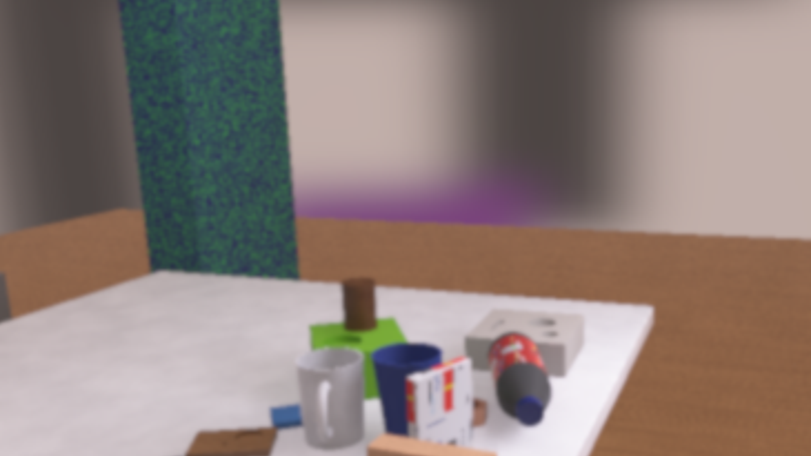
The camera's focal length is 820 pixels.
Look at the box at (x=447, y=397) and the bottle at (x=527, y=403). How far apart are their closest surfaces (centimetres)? 4.9
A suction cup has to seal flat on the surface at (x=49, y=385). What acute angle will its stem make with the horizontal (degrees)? 90
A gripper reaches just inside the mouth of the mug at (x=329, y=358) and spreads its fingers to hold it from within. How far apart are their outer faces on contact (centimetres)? 6.8
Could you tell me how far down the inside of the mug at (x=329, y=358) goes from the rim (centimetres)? 8.6
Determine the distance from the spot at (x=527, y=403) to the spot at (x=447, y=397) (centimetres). 9.7
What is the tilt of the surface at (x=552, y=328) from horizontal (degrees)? 4
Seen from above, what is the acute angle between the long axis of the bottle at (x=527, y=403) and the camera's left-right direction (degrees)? 88
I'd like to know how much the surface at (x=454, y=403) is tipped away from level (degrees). 90
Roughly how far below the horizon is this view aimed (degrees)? 10
